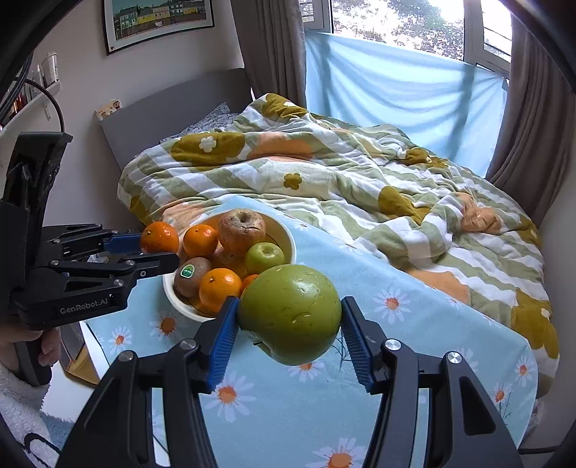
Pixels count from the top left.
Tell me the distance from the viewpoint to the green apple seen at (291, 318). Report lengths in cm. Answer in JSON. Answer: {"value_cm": 9.3}
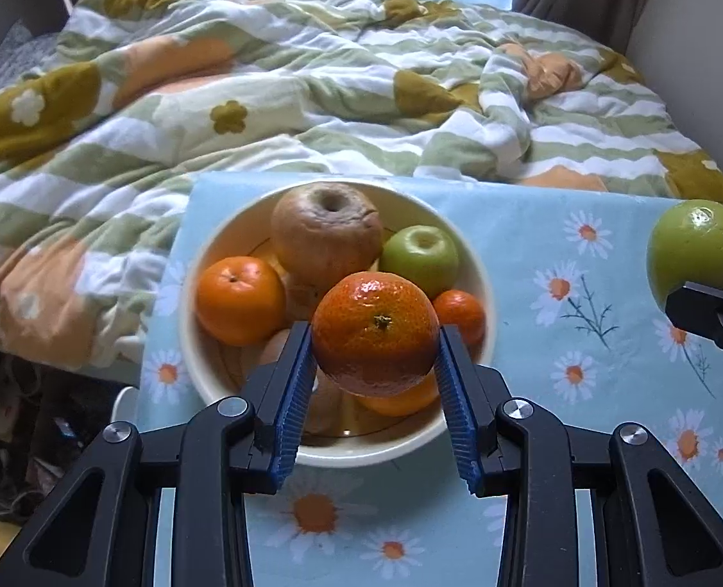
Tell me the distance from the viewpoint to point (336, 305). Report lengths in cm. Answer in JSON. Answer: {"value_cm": 10.6}
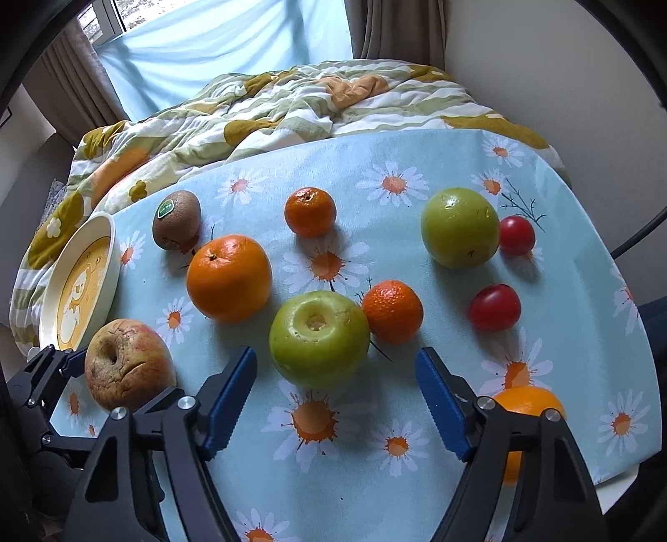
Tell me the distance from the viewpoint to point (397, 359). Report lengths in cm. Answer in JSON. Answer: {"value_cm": 14.6}
